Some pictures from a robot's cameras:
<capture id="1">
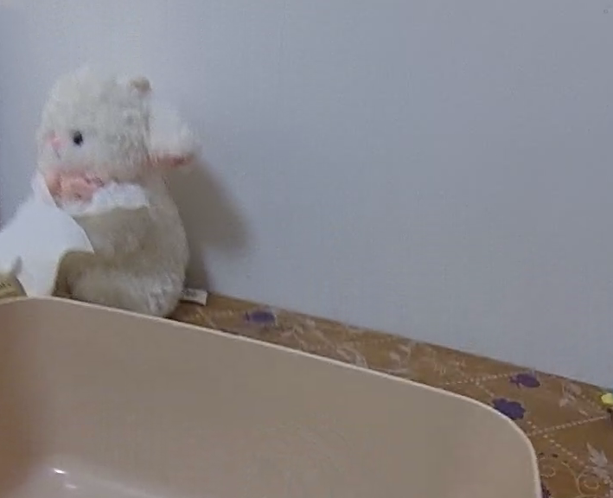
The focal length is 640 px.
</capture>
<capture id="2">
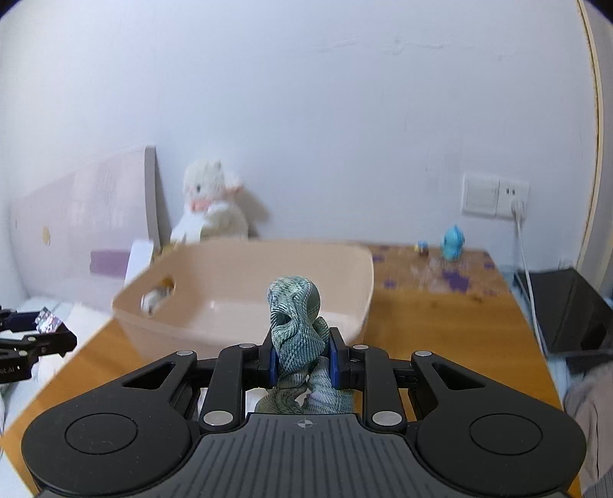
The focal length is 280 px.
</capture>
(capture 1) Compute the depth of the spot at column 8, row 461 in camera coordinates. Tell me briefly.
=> Depth: 34.7 cm.
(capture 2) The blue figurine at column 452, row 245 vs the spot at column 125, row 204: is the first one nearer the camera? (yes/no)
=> yes
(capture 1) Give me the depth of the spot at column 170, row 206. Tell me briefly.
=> Roughly 57.3 cm.
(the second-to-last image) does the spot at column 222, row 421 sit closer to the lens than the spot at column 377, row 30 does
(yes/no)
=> yes
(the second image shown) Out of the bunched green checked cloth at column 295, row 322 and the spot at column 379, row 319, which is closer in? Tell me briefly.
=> The bunched green checked cloth at column 295, row 322 is nearer.
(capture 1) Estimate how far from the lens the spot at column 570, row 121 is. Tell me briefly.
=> Depth: 49.3 cm.
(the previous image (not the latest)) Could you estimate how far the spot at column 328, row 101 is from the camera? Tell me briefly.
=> Close to 55.6 cm.
